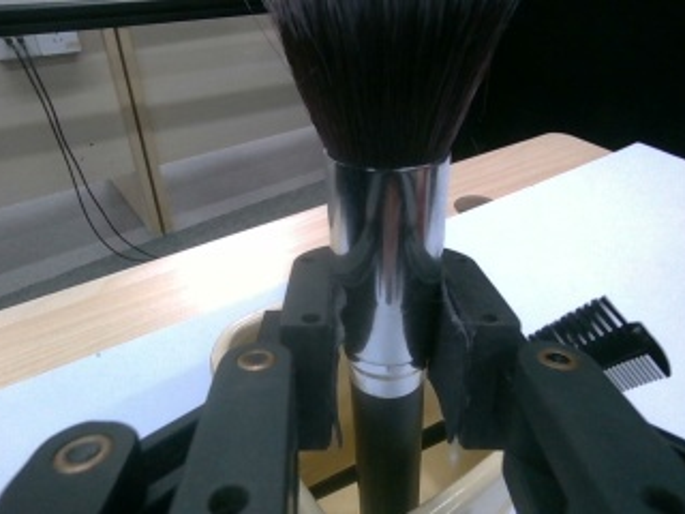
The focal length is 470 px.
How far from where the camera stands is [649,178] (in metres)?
0.475

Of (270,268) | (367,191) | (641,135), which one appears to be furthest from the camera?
(641,135)

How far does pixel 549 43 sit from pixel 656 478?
131.5cm

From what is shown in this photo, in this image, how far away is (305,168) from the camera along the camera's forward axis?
182.5cm

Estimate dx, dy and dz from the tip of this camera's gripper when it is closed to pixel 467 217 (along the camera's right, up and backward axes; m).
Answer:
(0.100, 0.042, -0.292)

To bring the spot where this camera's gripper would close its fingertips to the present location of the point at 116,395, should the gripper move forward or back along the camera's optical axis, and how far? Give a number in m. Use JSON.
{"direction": "forward", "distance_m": 0.134}

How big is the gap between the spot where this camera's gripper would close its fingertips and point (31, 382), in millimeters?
234

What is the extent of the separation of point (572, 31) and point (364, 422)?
1253mm

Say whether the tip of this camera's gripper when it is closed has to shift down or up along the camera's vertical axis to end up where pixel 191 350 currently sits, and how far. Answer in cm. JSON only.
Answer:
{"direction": "down", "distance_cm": 4.8}

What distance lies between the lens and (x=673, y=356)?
28.6 centimetres

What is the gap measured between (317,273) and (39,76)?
4.140 feet

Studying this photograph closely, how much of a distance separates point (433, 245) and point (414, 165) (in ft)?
0.052

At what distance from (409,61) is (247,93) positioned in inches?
58.48

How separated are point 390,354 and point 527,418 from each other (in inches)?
1.12

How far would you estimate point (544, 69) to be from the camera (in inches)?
46.44

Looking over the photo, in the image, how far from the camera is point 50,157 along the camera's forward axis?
115.3 centimetres

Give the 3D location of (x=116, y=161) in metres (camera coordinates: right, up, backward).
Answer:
(-0.628, 0.264, -1.277)

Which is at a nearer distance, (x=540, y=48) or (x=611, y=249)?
(x=611, y=249)

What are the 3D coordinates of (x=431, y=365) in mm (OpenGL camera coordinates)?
(18, -22, -93)

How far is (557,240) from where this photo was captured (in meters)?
0.382

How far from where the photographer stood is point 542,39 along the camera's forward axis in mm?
1157

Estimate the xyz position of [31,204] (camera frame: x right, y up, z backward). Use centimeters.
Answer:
(-83.8, 14.1, -123.0)

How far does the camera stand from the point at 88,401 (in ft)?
0.799

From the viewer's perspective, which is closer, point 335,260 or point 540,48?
point 335,260

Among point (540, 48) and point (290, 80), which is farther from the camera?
point (290, 80)

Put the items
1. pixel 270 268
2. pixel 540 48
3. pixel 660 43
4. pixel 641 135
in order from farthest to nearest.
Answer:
1. pixel 540 48
2. pixel 641 135
3. pixel 660 43
4. pixel 270 268

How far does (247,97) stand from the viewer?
1438 millimetres
